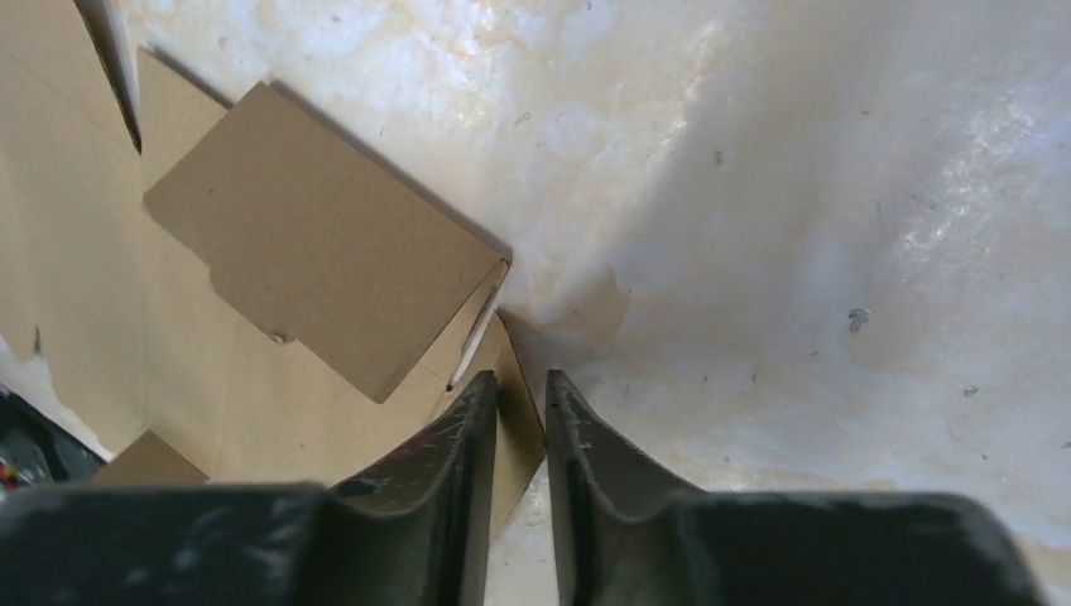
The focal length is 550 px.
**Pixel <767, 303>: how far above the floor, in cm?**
0.0 centimetres

